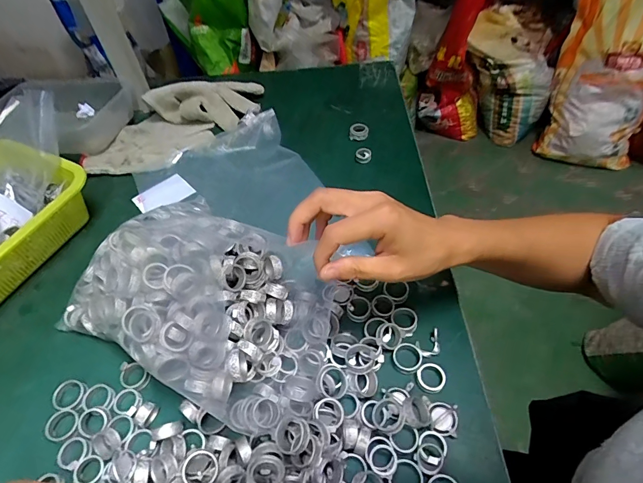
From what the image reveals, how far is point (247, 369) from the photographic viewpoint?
1.087 feet

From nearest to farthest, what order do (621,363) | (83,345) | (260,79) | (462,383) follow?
(462,383), (83,345), (260,79), (621,363)

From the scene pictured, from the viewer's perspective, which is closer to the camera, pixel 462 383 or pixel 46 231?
pixel 462 383

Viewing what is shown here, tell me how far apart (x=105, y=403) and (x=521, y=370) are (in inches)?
45.15

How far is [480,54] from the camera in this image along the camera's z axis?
1529 millimetres

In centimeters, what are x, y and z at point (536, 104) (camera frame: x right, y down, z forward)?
(85.2, -54.1, 151.4)

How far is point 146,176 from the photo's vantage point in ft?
1.814

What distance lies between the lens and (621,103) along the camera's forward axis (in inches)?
53.29

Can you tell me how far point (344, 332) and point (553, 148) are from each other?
1.531 m

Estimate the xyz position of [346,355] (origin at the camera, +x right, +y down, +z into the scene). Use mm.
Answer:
(23, 105, 354)

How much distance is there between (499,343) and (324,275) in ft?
3.477

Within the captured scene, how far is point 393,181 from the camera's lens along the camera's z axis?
2.006 feet

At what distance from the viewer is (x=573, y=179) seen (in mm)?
1519

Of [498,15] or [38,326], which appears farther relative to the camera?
[498,15]

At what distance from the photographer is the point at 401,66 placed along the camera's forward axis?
5.298ft

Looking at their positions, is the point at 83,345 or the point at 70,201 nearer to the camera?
the point at 83,345

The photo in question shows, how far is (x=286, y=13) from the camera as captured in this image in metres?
1.553

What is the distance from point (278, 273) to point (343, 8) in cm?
170.1

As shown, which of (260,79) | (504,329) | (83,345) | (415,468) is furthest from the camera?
(504,329)

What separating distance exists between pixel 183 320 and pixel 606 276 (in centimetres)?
35.9

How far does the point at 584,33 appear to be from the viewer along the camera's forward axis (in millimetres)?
1261

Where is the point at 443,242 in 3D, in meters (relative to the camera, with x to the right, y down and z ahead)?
(0.093, 0.001, 0.290)

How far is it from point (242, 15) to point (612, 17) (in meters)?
1.264
